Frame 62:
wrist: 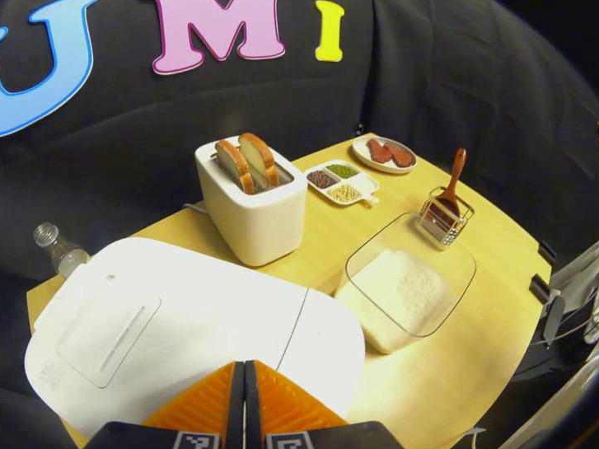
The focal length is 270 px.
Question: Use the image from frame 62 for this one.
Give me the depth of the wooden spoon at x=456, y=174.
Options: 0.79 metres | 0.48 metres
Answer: 0.48 metres

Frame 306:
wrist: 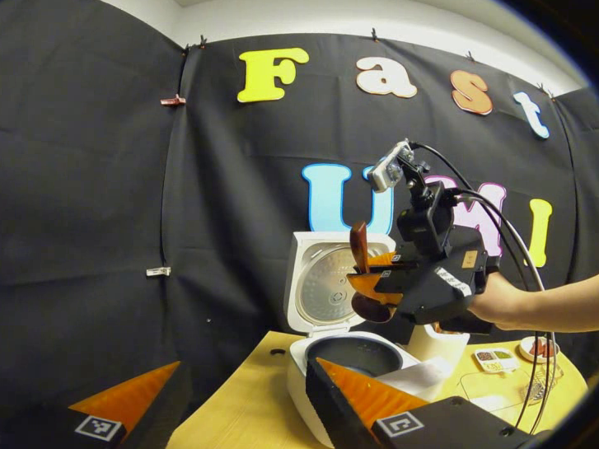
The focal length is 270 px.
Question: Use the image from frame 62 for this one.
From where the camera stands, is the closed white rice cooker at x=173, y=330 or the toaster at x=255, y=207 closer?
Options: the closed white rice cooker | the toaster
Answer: the closed white rice cooker

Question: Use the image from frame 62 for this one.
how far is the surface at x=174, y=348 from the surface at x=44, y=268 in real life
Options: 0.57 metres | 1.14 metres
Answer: 0.57 metres

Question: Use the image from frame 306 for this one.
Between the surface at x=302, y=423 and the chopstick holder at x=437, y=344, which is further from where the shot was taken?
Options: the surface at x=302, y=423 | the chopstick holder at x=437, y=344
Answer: the chopstick holder at x=437, y=344

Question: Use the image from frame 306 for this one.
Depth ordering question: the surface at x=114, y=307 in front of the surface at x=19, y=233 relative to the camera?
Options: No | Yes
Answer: No

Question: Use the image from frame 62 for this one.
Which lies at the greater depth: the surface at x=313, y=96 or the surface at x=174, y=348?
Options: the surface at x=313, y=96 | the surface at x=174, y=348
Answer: the surface at x=313, y=96

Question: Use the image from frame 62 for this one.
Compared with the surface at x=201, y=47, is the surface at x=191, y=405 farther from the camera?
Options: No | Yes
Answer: No

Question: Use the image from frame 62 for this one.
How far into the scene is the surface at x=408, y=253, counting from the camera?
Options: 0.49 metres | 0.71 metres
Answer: 0.49 metres

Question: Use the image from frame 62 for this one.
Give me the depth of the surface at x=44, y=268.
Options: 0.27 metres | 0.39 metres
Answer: 0.39 metres

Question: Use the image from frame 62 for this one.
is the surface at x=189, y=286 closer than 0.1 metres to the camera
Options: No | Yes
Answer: No

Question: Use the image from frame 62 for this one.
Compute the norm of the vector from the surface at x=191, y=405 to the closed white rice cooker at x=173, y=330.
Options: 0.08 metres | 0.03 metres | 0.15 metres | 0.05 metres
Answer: 0.08 metres

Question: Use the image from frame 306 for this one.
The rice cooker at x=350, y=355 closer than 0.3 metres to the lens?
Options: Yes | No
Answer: No

